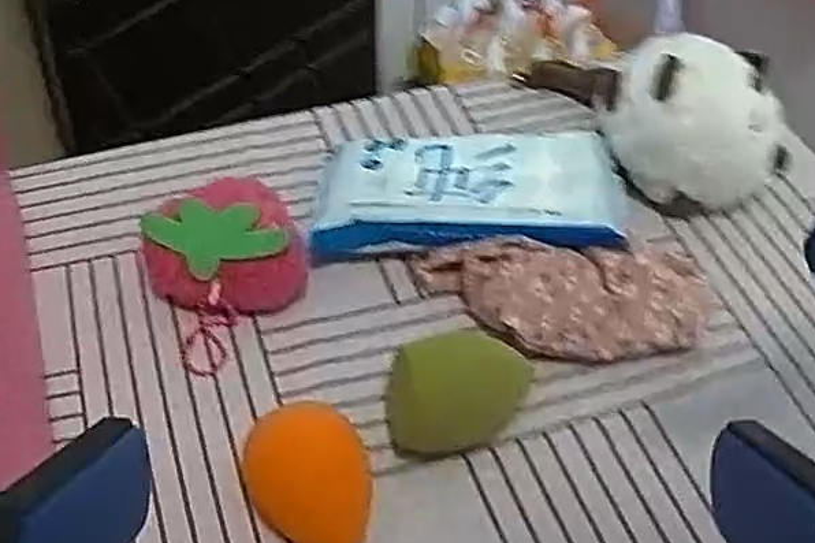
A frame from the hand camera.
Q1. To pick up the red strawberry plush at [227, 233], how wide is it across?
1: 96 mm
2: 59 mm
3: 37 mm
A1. 2

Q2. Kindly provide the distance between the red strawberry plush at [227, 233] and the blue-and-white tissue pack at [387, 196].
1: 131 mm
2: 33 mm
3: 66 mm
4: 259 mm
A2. 3

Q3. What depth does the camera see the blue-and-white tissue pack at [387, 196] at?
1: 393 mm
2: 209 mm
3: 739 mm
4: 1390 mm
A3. 1

